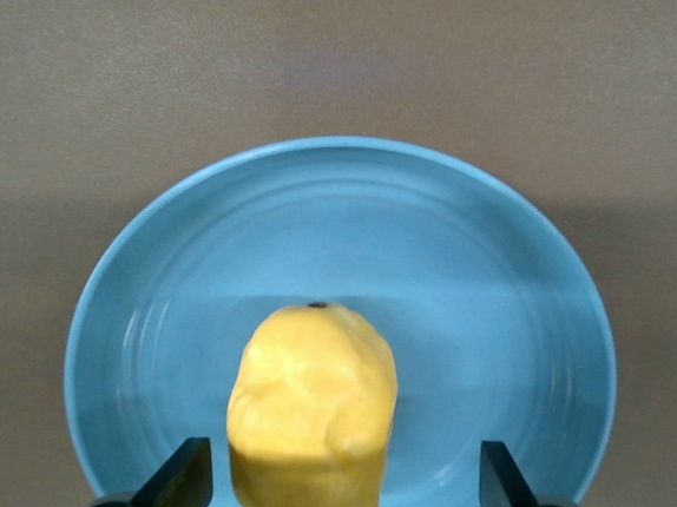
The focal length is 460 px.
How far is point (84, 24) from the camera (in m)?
0.150
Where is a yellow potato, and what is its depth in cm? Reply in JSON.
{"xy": [313, 419], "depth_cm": 12.8}
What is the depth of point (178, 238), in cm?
15.7
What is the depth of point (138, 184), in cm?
16.4
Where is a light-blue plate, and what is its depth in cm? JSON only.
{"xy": [495, 283], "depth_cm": 17.1}
